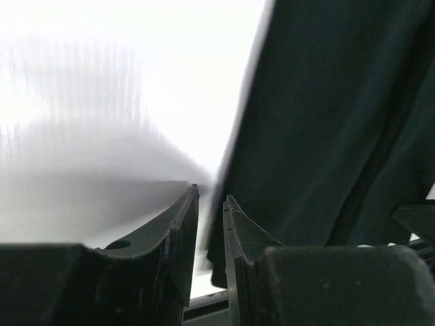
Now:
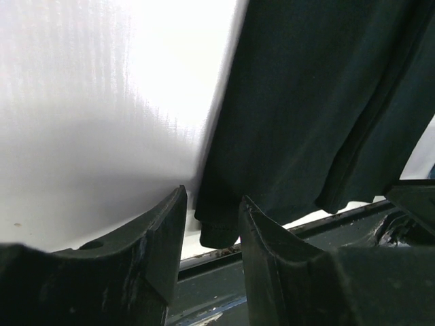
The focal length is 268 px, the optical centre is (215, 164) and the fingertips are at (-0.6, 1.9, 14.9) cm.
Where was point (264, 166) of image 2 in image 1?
[269, 213]
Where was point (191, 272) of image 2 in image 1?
[202, 310]
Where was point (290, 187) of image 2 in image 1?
[296, 232]
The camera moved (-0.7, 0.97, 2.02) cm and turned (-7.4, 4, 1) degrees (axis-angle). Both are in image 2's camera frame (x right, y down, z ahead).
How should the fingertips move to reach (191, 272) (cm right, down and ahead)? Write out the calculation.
Match in image 1: (202, 310)
Lens distortion: small
Corrected for the turn = (202, 310) rotated by (7.4, -4, -1) degrees = (187, 269)
Parallax in x = 187 - 191 = -4 px, too small to triangulate
Depth by eye ≈ 20.3 cm
Right of the camera = (x - centre x) × depth / focal length = (191 - 215) × 20.3 / 268 = -1.8 cm
Down from the camera = (y - centre y) × depth / focal length = (272 - 164) × 20.3 / 268 = 8.2 cm
Offset = (right, down, depth) - fingertips = (-1.8, 8.2, 20.3) - (-0.6, 1.9, 14.9) = (-1.2, 6.3, 5.4) cm
Would the fingertips close on that exact spot? no
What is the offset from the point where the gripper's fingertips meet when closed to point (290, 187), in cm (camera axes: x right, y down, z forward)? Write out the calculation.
Match in image 1: (296, 232)
Lens distortion: small
Corrected for the turn = (296, 232) rotated by (7.4, -4, -1) degrees = (275, 194)
Parallax in x = 275 - 290 = -15 px
Pixels from centre = 275 - 215 = 60 px
Depth = (focal length × move right - pixels from centre × move ahead) / parallax = (268 × (-0.7) - 60 × 2.02) / (-15) = (-187.6 - 121.2) / (-15) = -308.8 / (-15) = 20.6 cm
Right of the camera = (x - centre x) × depth / focal length = (290 - 215) × 20.6 / 268 = 5.8 cm
Down from the camera = (y - centre y) × depth / focal length = (187 - 164) × 20.6 / 268 = 1.8 cm
Offset = (right, down, depth) - fingertips = (5.8, 1.8, 20.6) - (-0.6, 1.9, 14.9) = (6.4, -0.1, 5.7) cm
Would the fingertips close on that exact spot? no
